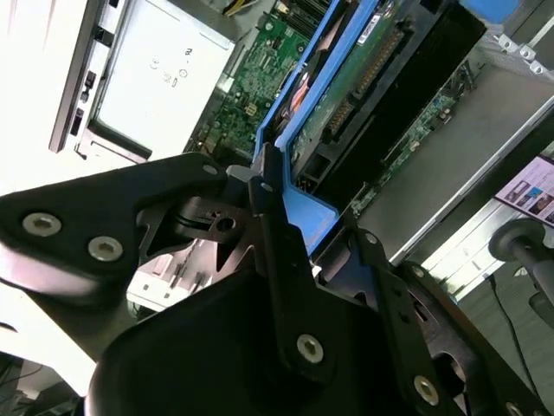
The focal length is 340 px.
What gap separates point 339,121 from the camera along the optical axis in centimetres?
12.8

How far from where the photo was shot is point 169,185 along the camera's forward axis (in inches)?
3.75

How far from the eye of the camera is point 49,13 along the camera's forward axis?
24.4 cm

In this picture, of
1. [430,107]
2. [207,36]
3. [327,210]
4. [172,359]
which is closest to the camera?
[172,359]

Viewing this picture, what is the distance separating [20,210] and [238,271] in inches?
1.90

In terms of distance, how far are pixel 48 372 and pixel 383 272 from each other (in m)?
2.368

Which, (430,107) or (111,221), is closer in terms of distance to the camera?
(111,221)

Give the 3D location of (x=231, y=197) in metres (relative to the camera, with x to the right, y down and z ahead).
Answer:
(-0.014, -0.003, 0.112)

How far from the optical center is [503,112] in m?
0.327

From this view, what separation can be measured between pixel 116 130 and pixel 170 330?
27.7cm

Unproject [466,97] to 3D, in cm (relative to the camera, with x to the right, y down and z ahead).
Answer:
(22.6, -12.8, 40.3)

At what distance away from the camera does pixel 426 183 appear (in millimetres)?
380

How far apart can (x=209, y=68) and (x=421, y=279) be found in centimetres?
22.7

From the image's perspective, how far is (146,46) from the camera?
0.262m

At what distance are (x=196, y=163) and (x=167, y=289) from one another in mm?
554

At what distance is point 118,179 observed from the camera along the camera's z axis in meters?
0.088

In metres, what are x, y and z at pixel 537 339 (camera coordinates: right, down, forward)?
(1.469, 0.752, 1.902)

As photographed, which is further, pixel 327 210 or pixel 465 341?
pixel 327 210

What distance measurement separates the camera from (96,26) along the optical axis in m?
0.246

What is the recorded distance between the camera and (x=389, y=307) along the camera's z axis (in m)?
0.090

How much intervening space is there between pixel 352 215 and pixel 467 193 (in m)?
0.217

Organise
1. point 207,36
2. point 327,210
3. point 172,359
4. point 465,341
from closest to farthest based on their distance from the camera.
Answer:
1. point 172,359
2. point 465,341
3. point 327,210
4. point 207,36

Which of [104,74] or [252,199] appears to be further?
[104,74]
